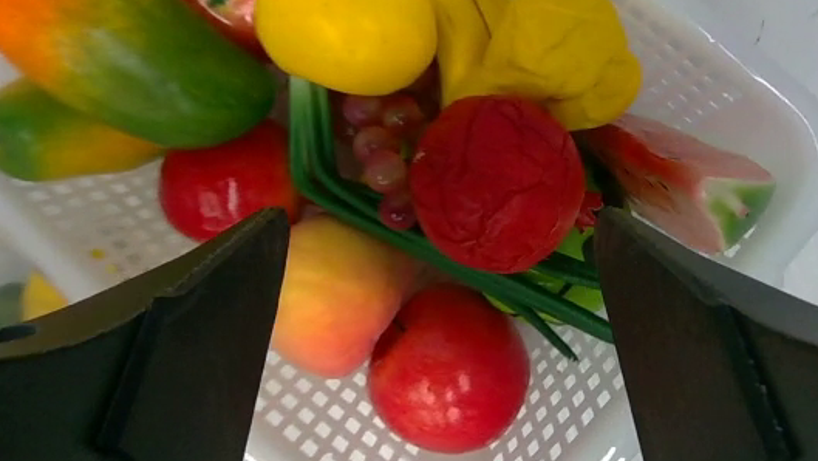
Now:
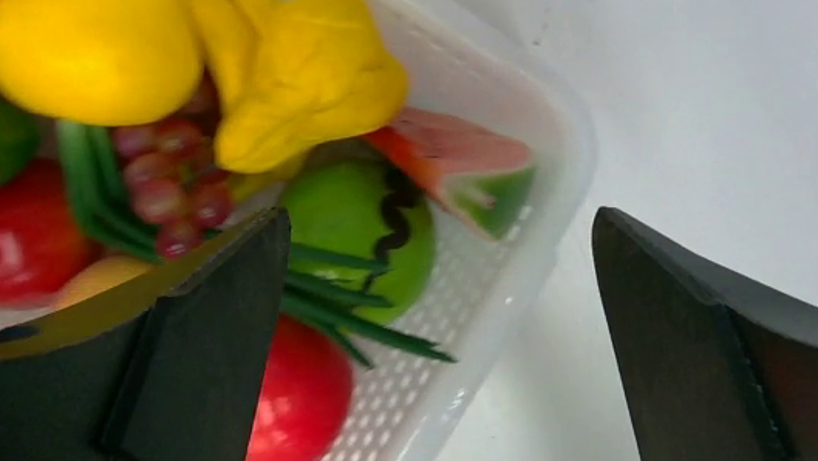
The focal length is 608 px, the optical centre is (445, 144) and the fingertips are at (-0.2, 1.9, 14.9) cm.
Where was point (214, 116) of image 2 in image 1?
[432, 96]
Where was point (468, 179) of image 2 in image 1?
[725, 185]
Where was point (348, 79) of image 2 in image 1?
[594, 70]
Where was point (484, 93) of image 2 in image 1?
[713, 99]
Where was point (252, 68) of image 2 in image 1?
[484, 54]
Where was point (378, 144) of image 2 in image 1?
[597, 143]
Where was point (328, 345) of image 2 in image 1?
[510, 333]
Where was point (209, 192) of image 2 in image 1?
[425, 169]
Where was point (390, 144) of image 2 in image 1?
[614, 143]
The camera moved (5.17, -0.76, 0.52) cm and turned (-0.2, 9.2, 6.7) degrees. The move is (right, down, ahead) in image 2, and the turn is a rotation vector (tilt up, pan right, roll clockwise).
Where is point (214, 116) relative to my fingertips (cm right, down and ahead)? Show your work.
In image 1: (432, 96)
Lens distortion: small
With the camera's turn undone = (432, 96) rotated by (0.2, -9.2, -6.7) degrees = (328, 101)
Parallax in x = 328 - 214 = 114 px
Pixels from centre = 328 - 445 = -117 px
Depth = (focal length · move right - pixels from centre · move ahead) / parallax = (608 · 5.17 - (-117) · 0.52) / 114 = (3143.36 - (-60.84)) / 114 = 3204.2 / 114 = 28.1 cm
Right of the camera = (x - centre x) · depth / focal length = (214 - 445) · 28.1 / 608 = -10.7 cm
Down from the camera = (y - centre y) · depth / focal length = (116 - 144) · 28.1 / 608 = -1.3 cm
Offset = (right, down, depth) - fingertips = (-10.7, -1.3, 28.1) - (-0.2, 1.9, 14.9) = (-10.5, -3.2, 13.2) cm
Is that point where the fingertips would close? no
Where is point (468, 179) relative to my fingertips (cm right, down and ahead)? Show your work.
In image 1: (725, 185)
Lens distortion: small
With the camera's turn undone = (725, 185) rotated by (0.2, -9.2, -6.7) degrees = (617, 155)
Parallax in x = 617 - 468 = 149 px
Pixels from centre = 617 - 445 = 172 px
Depth = (focal length · move right - pixels from centre · move ahead) / parallax = (608 · 5.17 - 172 · 0.52) / 149 = (3143.36 - 89.44) / 149 = 3053.92 / 149 = 20.5 cm
Right of the camera = (x - centre x) · depth / focal length = (468 - 445) · 20.5 / 608 = 0.8 cm
Down from the camera = (y - centre y) · depth / focal length = (179 - 144) · 20.5 / 608 = 1.2 cm
Offset = (right, down, depth) - fingertips = (0.8, 1.2, 20.5) - (-0.2, 1.9, 14.9) = (1.0, -0.7, 5.6) cm
Is that point where the fingertips would close? no
